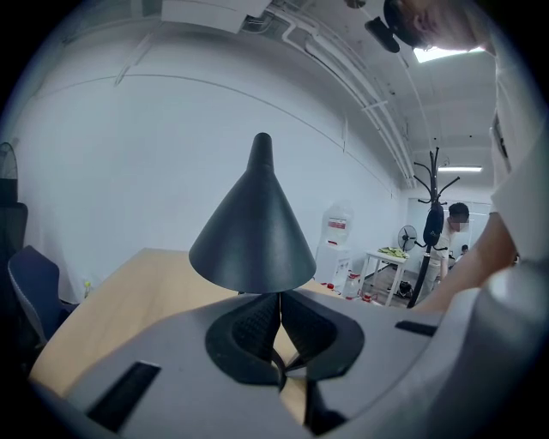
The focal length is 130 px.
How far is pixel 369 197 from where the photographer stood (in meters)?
2.011

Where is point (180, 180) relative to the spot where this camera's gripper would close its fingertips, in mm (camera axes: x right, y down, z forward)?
(-675, -343, 646)

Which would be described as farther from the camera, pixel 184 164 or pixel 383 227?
pixel 383 227

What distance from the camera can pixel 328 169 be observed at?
141.6 centimetres

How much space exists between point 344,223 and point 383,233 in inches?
88.86

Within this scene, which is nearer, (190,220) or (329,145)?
(190,220)

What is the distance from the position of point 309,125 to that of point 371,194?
68.11 inches

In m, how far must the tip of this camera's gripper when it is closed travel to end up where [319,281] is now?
1.468

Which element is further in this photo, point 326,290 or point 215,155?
point 215,155

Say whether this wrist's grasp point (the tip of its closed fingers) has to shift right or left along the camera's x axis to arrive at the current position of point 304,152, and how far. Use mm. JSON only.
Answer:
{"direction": "right", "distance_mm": 275}

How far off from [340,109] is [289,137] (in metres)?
1.269

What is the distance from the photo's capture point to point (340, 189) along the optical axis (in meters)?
1.559

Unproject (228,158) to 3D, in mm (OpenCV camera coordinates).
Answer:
(-367, -490, 897)

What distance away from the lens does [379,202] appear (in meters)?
2.293

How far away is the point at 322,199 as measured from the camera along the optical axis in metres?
1.416

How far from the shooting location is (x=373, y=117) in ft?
4.393

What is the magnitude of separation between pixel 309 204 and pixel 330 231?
396mm

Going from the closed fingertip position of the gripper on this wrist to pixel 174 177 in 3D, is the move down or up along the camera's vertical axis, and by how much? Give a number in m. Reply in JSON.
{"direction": "up", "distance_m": 0.360}

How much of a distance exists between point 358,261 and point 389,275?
5.627 feet

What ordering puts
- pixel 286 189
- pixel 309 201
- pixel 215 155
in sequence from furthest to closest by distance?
pixel 309 201, pixel 286 189, pixel 215 155

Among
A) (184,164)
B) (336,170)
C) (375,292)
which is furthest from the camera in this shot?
(375,292)

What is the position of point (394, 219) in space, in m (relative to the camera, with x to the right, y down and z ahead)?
(3.467, -0.064, 3.049)

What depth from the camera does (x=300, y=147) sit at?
1.198 m

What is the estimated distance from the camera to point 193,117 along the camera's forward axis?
0.714m

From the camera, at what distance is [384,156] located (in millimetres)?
2386

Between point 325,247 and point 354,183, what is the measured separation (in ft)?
3.724

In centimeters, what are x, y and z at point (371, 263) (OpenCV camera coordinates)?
(207.0, 91.5, 240.5)
